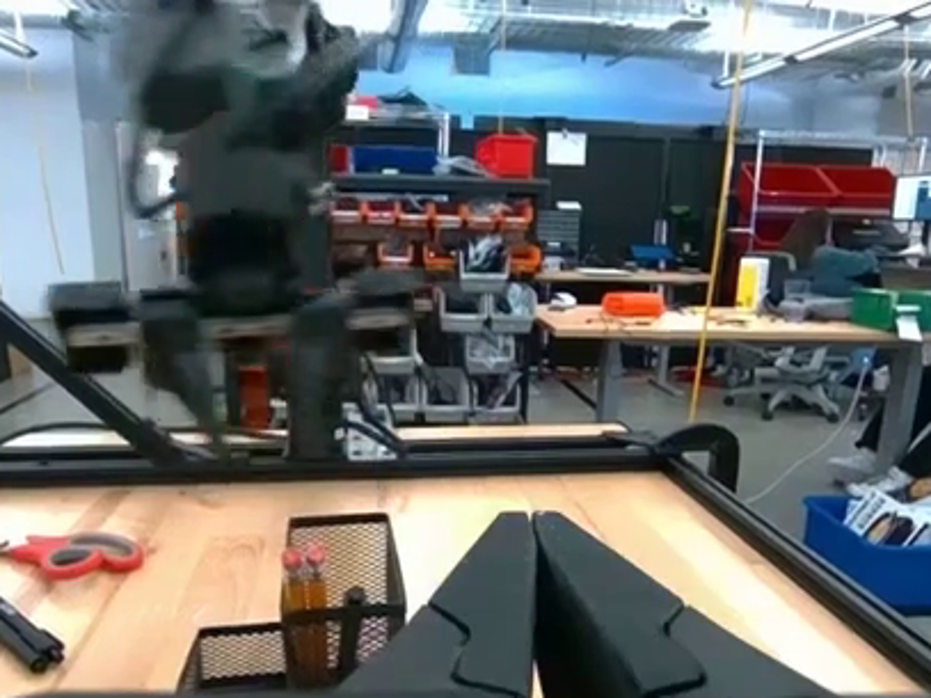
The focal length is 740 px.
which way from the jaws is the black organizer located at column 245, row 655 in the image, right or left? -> left
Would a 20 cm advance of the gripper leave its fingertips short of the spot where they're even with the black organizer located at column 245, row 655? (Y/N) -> Y
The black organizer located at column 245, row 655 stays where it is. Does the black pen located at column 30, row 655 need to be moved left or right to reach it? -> right
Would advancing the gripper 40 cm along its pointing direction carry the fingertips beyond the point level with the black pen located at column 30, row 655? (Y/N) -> Y
